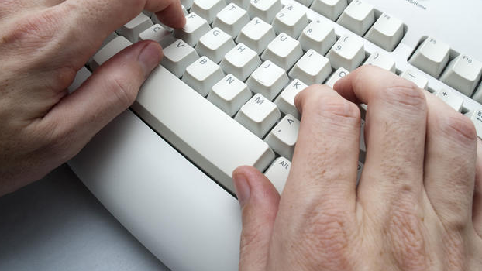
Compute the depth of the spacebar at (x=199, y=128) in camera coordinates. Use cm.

~21.4 centimetres.

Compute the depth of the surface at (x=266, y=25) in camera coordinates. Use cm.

~23.8 centimetres.

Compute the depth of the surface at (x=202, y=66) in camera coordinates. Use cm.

~22.8 centimetres.

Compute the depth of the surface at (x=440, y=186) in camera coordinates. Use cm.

~18.1 centimetres.

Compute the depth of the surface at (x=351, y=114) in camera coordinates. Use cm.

~19.0 centimetres.

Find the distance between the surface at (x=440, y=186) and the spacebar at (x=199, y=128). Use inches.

~4.1 inches.

